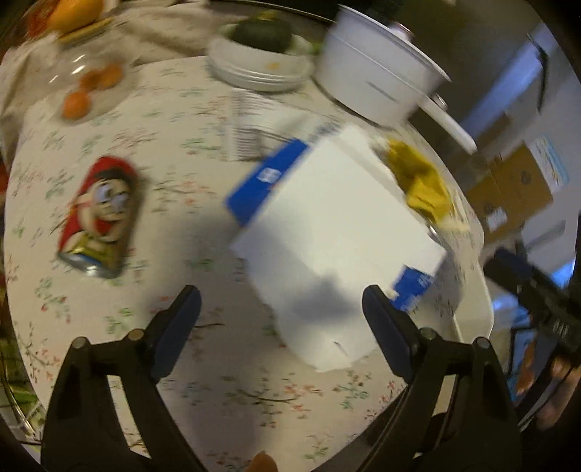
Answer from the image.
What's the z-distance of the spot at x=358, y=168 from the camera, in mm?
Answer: about 174 mm
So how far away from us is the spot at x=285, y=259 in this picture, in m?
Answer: about 0.164 m
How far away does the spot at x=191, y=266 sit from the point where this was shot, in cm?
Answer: about 16.3 cm
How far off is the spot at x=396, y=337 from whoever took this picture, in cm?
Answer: about 6.9 cm
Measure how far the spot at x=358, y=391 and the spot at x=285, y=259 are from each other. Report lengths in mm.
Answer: about 143 mm
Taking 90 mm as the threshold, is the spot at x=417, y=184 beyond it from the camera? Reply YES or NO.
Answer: YES
